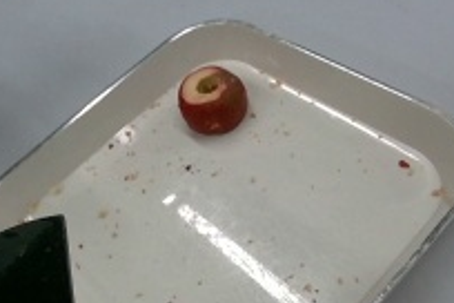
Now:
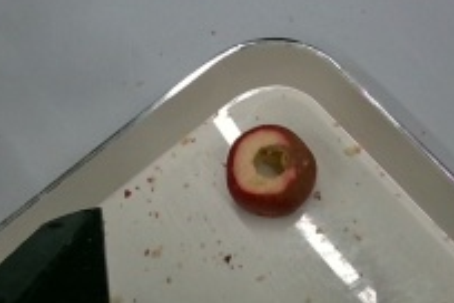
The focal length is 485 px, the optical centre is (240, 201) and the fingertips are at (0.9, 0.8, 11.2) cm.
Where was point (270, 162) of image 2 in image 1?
[208, 85]
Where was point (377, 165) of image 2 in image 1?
[294, 88]
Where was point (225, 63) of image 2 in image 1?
[175, 44]
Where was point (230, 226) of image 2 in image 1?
[188, 147]
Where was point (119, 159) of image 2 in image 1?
[98, 121]
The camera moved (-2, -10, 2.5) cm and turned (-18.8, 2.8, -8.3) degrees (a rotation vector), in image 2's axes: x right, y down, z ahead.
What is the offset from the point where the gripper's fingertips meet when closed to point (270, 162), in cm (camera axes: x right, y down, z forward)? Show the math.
In image 1: (208, 85)
Lens distortion: small
Corrected for the turn = (208, 85) rotated by (18.8, -2.8, 8.3) degrees = (210, -111)
Disparity in y = -111 - 162 = -273 px
Pixels from centre = -111 - 201 = -312 px
Depth = (focal length * move down - pixels from centre * move ahead) / disparity = (485 * (-10) - (-312) * 2.5) / (-273) = (-4850 - (-780)) / (-273) = -4070 / (-273) = 14.9 cm
Right of the camera = (x - centre x) * depth / focal length = (270 - 240) * 14.9 / 485 = 0.9 cm
Down from the camera = (y - centre y) * depth / focal length = (162 - 201) * 14.9 / 485 = -1.2 cm
From the fingertips = (right, down, depth) - fingertips = (0.9, -1.2, 14.9) - (0.9, 0.8, 11.2) = (0.0, -2.0, 3.7) cm
Between the fingers? no
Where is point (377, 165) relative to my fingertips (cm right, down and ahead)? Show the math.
In image 1: (294, 88)
Lens distortion: small
Corrected for the turn = (294, 88) rotated by (18.8, -2.8, 8.3) degrees = (307, -90)
Disparity in y = -90 - 165 = -255 px
Pixels from centre = -90 - 201 = -291 px
Depth = (focal length * move down - pixels from centre * move ahead) / disparity = (485 * (-10) - (-291) * 2.5) / (-255) = (-4850 - (-727.5)) / (-255) = -4122.5 / (-255) = 16.2 cm
Right of the camera = (x - centre x) * depth / focal length = (377 - 240) * 16.2 / 485 = 4.6 cm
Down from the camera = (y - centre y) * depth / focal length = (165 - 201) * 16.2 / 485 = -1.2 cm
From the fingertips = (right, down, depth) - fingertips = (4.6, -1.2, 16.2) - (0.9, 0.8, 11.2) = (3.7, -2.0, 5.0) cm
Between the fingers? no
